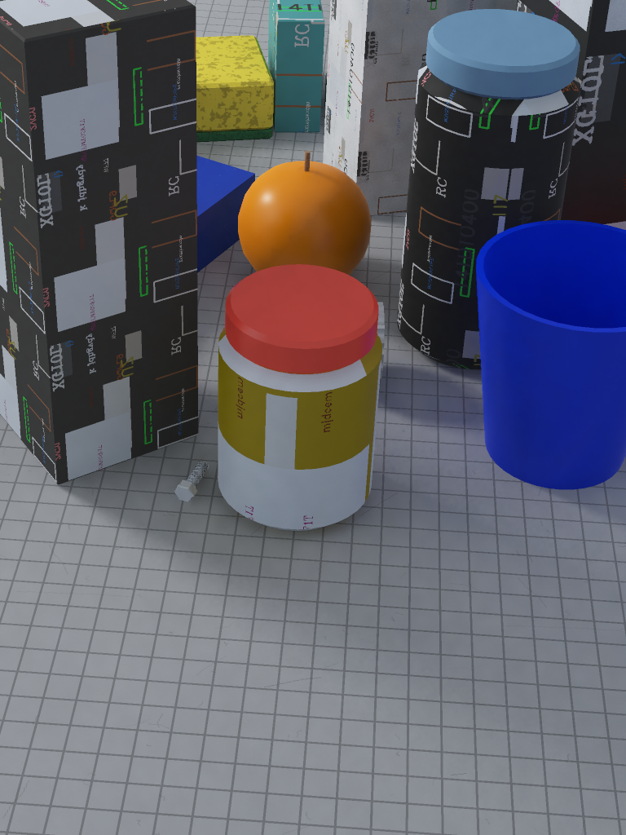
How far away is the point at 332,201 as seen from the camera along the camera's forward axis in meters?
0.743

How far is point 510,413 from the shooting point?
0.644 meters

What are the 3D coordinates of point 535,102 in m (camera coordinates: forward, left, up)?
(0.649, -0.094, 0.133)

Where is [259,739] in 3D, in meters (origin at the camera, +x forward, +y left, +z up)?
(0.542, 0.019, -0.113)

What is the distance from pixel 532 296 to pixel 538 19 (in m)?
0.122

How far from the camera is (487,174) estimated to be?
663 millimetres

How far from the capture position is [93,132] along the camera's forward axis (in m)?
0.566

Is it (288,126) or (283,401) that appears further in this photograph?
(288,126)

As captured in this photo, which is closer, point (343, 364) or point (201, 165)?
point (343, 364)

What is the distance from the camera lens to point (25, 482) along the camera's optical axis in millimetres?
650

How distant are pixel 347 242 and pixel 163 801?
0.322 meters

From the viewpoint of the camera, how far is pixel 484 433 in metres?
0.682

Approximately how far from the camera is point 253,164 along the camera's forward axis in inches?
34.99

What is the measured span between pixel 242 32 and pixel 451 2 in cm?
28.9

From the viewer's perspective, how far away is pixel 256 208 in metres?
0.749

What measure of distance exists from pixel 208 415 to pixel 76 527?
0.307 ft

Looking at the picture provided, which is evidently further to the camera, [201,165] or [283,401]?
[201,165]
